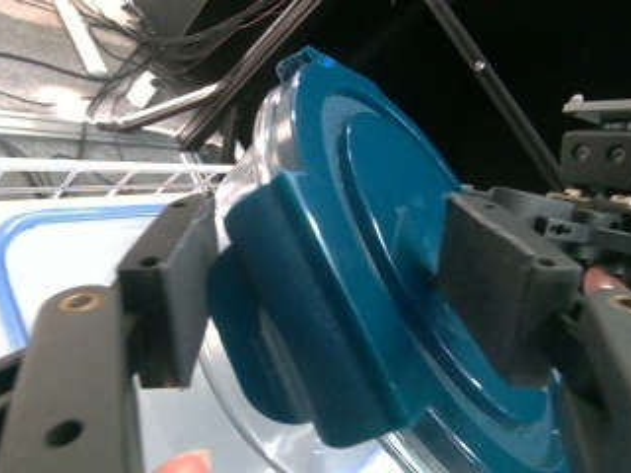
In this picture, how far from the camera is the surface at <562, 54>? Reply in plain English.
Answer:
From the lens, the surface at <562, 54> is about 41.1in away.
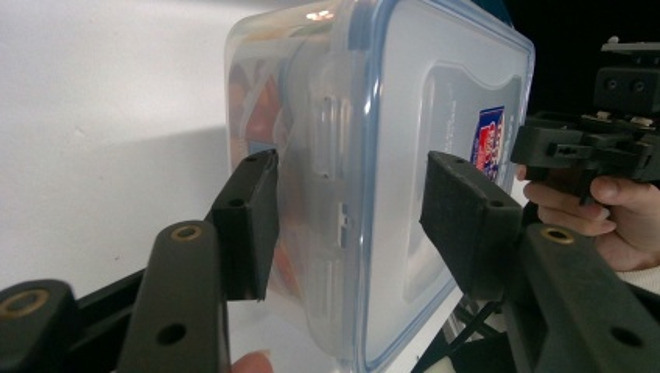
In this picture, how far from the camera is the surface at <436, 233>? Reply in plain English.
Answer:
From the lens, the surface at <436, 233> is about 4.0in away.
